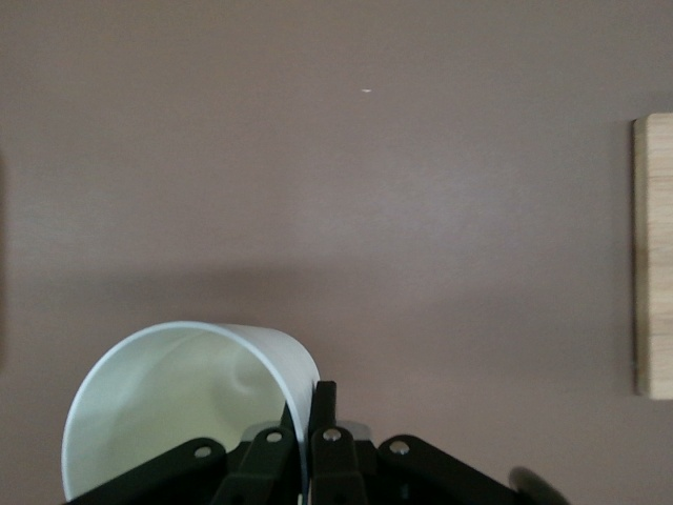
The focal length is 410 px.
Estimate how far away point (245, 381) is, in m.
0.208
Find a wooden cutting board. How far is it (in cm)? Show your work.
Location: (653, 181)
Edge pixels: (653, 115), (653, 398)
Apparent size = 398 − 115 = 283 px
Real size ≈ 23.4 cm
Distance = focal length × real size ÷ apparent size = 410 × 23.4 ÷ 283 = 33.9 cm
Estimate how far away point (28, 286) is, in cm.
34.5
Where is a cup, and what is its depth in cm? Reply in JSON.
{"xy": [181, 381], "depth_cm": 17.7}
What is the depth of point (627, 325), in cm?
34.8
